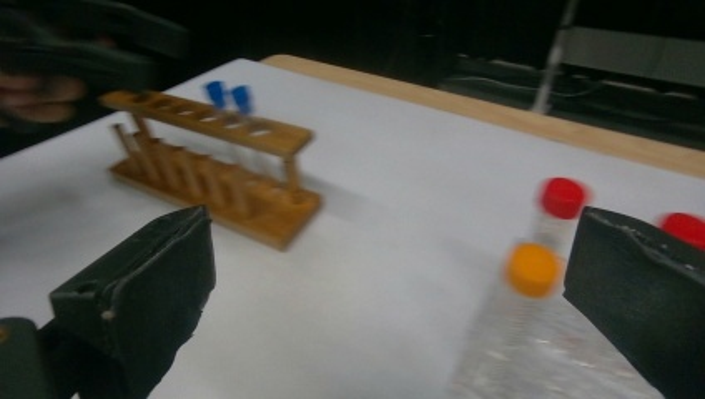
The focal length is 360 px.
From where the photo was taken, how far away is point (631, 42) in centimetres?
136.9

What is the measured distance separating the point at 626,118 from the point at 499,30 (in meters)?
0.81

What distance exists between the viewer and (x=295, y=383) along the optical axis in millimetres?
232

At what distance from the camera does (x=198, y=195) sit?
34.8 cm

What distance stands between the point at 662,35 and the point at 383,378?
1.74 metres

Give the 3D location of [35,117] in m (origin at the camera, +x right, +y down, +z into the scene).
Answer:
(-0.231, -0.061, 0.262)

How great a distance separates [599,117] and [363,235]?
175.2 cm

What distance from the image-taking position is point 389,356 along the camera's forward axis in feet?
0.79

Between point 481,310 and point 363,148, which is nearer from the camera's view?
point 481,310

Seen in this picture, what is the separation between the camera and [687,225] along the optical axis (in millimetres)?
147

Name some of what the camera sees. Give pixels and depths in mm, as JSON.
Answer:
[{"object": "orange cap", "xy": [532, 268], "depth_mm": 143}]

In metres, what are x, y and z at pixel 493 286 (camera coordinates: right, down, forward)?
(0.110, 0.067, 0.279)

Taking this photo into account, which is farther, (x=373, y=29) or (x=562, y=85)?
(x=562, y=85)

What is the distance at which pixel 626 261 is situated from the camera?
2.76 inches

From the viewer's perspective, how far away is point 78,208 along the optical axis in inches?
14.58

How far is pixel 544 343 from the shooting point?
0.774 feet

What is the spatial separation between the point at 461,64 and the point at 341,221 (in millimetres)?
2065

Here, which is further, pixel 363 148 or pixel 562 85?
pixel 562 85
